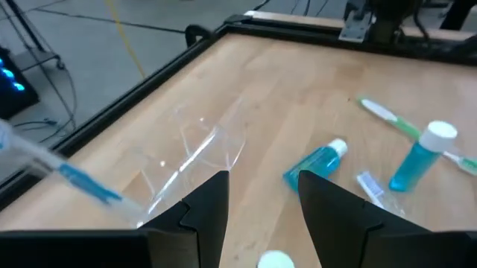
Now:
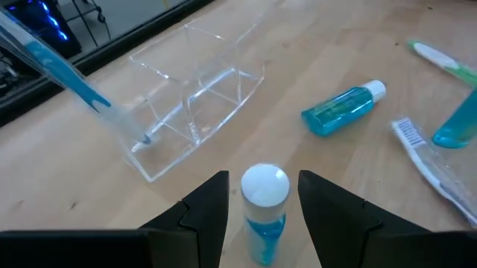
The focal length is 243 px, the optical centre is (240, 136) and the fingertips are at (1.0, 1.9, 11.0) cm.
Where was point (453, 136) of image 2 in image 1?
[404, 181]
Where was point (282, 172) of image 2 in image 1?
[286, 256]
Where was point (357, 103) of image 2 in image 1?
[326, 161]
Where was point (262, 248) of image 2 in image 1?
out of view
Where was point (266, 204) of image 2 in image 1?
out of view
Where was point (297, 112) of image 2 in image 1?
[277, 173]
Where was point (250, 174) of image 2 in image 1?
[265, 262]
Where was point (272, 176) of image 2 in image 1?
[282, 263]
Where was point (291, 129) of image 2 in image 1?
[276, 189]
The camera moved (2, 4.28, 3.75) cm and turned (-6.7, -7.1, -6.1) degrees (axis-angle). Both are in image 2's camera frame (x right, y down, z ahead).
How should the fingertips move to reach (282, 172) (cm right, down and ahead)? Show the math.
Same point in image 1: (286, 256)
Lens distortion: small
Without the rotation = (286, 256) rotated by (6.7, 7.1, 6.1) degrees = (303, 231)
Shift in y = 231 - 172 = 59 px
Pixels from centre = 231 - 136 = 95 px
Depth = (focal length × move down - pixels from centre × move ahead) / shift = (243 × 4.28 - 95 × 3.75) / 59 = (1040.04 - 356.25) / 59 = 683.79 / 59 = 11.6 cm
Right of the camera = (x - centre x) × depth / focal length = (282 - 240) × 11.6 / 243 = 2.0 cm
Down from the camera = (y - centre y) × depth / focal length = (172 - 136) × 11.6 / 243 = 1.7 cm
Offset = (right, down, depth) - fingertips = (2.0, 1.7, 11.6) - (1.0, 1.9, 11.0) = (1.0, -0.2, 0.6) cm
If I closed now, would that point be between the fingertips? maybe
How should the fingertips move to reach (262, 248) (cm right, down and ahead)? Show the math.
Same point in image 1: out of view, so can't triangulate
Depth by eye ≈ 14.0 cm
Right of the camera = (x - centre x) × depth / focal length = (262 - 240) × 14.0 / 243 = 1.3 cm
Down from the camera = (y - centre y) × depth / focal length = (248 - 136) × 14.0 / 243 = 6.5 cm
Offset = (right, down, depth) - fingertips = (1.3, 6.5, 14.0) - (1.0, 1.9, 11.0) = (0.3, 4.6, 3.0) cm
If I closed now, would that point be between the fingertips? no
